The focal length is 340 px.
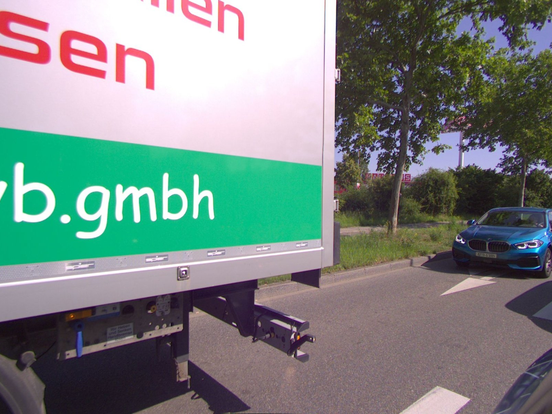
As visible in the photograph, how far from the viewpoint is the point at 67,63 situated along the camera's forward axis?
1324 mm

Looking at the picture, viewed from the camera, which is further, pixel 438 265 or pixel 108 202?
pixel 438 265

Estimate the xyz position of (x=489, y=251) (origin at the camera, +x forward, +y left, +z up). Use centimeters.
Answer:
(766, -460, -92)

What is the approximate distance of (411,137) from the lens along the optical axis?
45.6 ft

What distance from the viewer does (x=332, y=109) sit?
2.35 metres

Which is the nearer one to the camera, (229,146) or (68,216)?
(68,216)

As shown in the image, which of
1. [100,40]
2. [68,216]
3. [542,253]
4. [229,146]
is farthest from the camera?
[542,253]

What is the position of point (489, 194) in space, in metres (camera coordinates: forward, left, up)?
(34.84, -20.95, 1.21)

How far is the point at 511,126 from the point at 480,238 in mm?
15346

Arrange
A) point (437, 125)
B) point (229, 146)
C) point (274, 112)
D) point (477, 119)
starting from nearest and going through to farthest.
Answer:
point (229, 146), point (274, 112), point (437, 125), point (477, 119)

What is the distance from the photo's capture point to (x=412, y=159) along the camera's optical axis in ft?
45.8

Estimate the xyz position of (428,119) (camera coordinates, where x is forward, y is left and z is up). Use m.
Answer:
(12.19, -5.30, 2.94)

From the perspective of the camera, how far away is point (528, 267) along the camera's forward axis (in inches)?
289

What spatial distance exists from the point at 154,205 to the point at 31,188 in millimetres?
454

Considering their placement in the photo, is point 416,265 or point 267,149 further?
point 416,265

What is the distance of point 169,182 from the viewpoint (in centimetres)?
148

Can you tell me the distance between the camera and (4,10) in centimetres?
107

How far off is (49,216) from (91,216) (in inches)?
6.5

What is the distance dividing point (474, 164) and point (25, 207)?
4211 cm

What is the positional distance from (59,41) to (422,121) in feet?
43.7

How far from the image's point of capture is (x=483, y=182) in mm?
33977

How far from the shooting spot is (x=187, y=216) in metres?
1.93

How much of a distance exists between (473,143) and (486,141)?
70.3 inches
